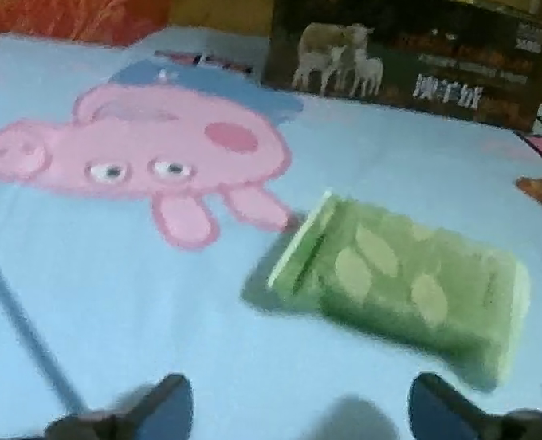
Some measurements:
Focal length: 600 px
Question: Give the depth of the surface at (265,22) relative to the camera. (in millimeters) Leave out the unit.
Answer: 560

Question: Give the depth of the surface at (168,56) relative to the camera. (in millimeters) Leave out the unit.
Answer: 435

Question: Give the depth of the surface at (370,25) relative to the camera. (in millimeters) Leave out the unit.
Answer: 377

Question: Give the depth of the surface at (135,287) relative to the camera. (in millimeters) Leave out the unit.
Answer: 203

